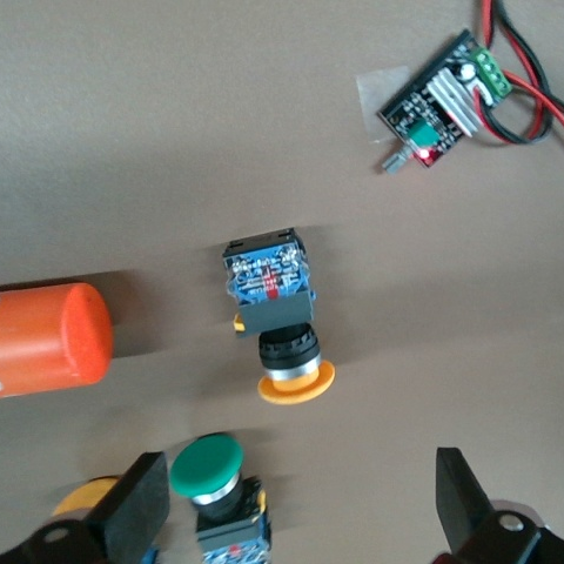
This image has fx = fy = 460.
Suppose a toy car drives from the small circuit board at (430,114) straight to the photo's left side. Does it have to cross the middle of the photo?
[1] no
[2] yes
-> 2
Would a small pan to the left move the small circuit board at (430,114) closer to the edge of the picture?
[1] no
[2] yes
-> 2
